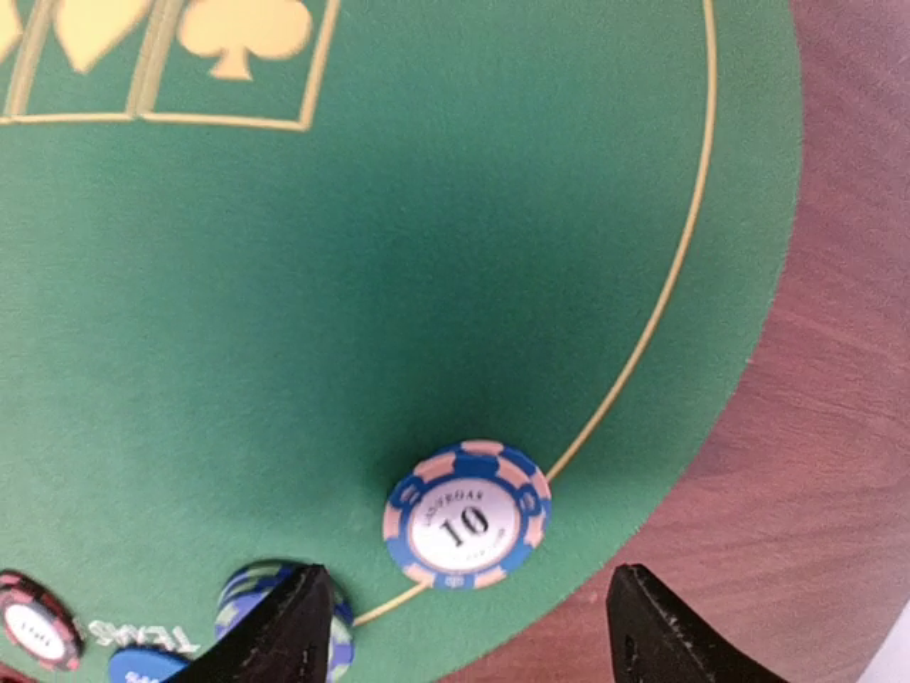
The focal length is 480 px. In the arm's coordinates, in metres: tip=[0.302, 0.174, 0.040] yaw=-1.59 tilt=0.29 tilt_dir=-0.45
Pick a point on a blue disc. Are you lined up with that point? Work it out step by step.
Blue disc: pixel (465, 518)
Where the gripper would land: (458, 544)
Error right in the image ~ 0.002 m
Error up in the image ~ 0.007 m
Image right, in the arm's axes = (cos(yaw), sin(yaw)) = (cos(-1.59), sin(-1.59)) = (-0.019, -1.000)
Image up, in the arm's axes = (-sin(yaw), cos(yaw)) = (1.000, -0.019)
Move = error right * image right + error up * image up = 0.002 * (-0.019, -1.000) + 0.007 * (1.000, -0.019) = (0.007, -0.002) m
New position = tip + move = (0.302, 0.174) + (0.007, -0.002) = (0.309, 0.172) m
Length of the move = sqrt(0.007**2 + (-0.002)**2) = 0.007 m
Lined up (within 0.02 m)? 0.007 < 0.02, so yes
